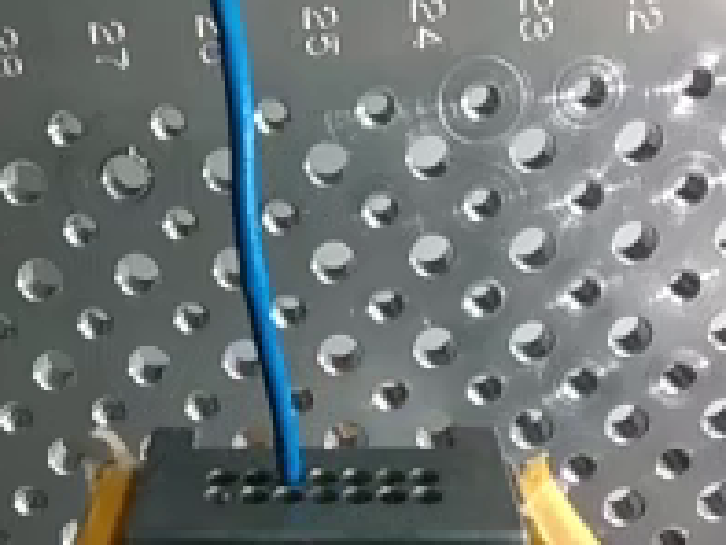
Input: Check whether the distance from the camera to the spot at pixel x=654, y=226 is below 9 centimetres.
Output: no
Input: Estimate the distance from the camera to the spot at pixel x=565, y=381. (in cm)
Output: roughly 23.7 centimetres
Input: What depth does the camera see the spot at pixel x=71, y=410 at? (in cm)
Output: roughly 23.2 centimetres
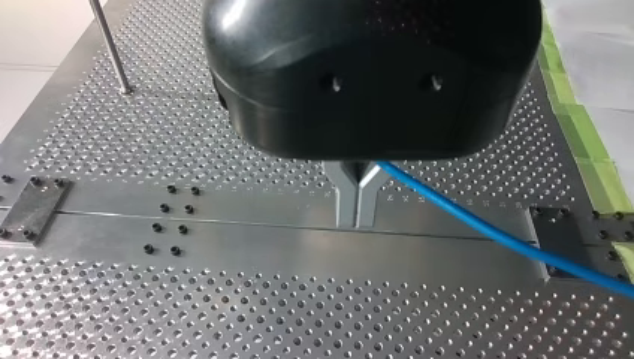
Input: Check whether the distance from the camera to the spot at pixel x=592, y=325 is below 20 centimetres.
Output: no
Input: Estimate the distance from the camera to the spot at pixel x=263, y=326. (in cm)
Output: roughly 46.1 centimetres
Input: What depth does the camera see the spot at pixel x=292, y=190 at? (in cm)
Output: roughly 58.0 centimetres
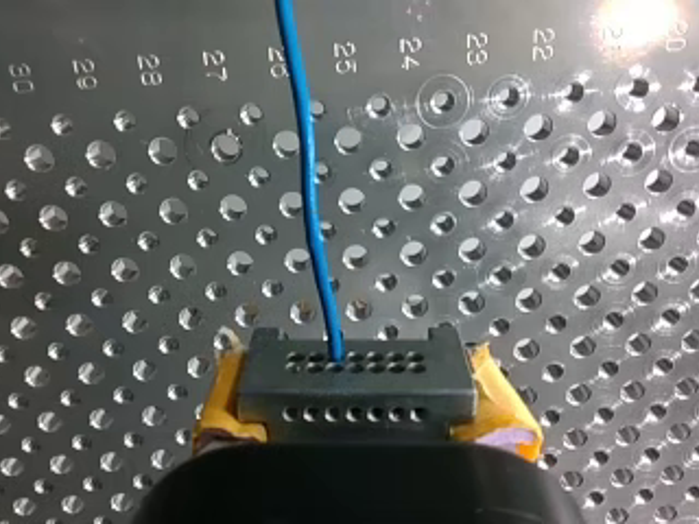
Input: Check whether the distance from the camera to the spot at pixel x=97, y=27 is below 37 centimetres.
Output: yes
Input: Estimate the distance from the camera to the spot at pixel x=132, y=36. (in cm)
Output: roughly 20.0 centimetres
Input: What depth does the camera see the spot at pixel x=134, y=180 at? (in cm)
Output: roughly 21.6 centimetres
